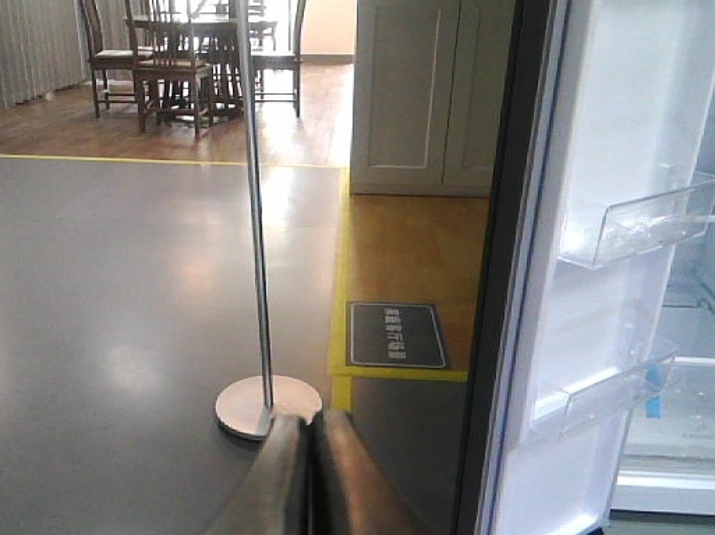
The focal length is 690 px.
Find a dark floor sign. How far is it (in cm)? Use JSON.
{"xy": [396, 336], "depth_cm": 216.5}
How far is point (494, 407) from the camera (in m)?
1.000
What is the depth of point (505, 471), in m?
1.051
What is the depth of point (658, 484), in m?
1.392
